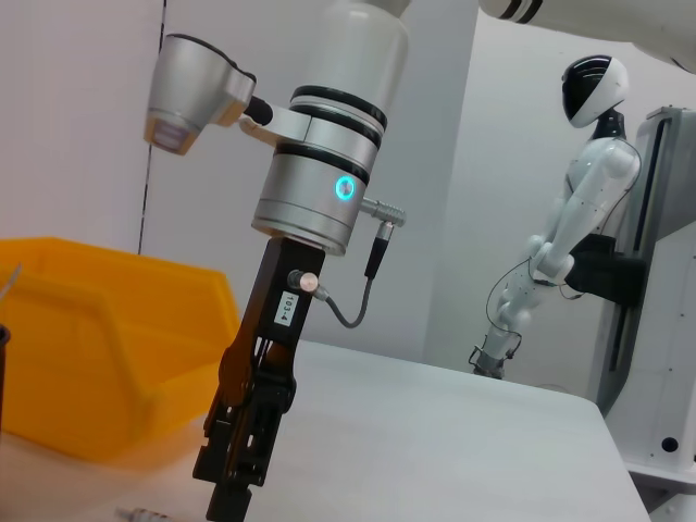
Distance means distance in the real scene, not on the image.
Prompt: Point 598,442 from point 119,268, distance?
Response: 46.1 centimetres

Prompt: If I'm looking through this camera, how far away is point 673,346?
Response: 191.1 centimetres

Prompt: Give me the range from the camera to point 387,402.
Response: 64.7 centimetres

